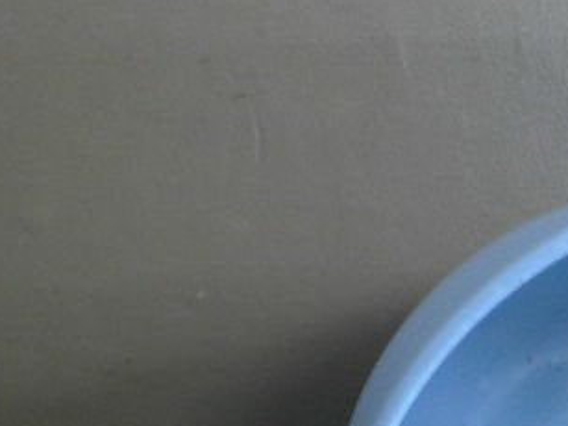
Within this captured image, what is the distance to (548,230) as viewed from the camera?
6.26 inches

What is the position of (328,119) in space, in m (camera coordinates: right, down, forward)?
(0.009, -0.019, 0.172)

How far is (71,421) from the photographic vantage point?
0.581 feet

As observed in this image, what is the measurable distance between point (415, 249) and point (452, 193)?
0.045 ft

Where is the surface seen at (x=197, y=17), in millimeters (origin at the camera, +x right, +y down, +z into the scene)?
(-17, -38, 166)

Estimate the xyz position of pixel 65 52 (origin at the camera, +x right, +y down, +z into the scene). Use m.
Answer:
(-0.042, -0.031, 0.164)

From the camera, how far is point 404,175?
6.94 inches

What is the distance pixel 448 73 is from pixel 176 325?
0.246 feet

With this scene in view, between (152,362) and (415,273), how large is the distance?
57 millimetres

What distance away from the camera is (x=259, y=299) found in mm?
177

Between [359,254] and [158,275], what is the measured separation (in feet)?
0.135

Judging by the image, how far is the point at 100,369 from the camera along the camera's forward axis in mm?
176

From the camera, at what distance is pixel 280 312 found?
178 mm

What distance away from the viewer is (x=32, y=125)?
16.6cm

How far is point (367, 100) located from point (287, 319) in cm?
4.7

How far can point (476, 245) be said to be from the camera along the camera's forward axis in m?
0.181

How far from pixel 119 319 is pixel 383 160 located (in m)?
0.062

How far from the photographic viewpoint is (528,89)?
176mm
